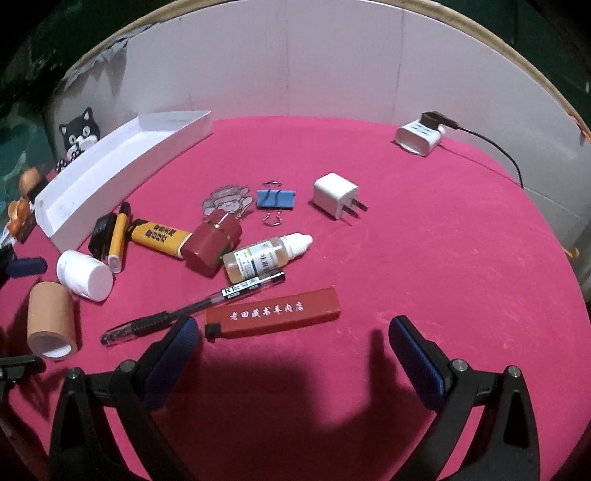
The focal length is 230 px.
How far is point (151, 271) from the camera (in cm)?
15.9
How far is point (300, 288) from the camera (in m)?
0.149
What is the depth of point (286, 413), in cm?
9.9
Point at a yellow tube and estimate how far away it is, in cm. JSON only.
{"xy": [165, 239], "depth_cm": 16.4}
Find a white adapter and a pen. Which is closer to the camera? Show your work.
White adapter: pixel (335, 194), depth ~ 17.3 cm
Pen: pixel (148, 324), depth ~ 12.3 cm
Comparison: 12.3 < 17.3
Answer: pen
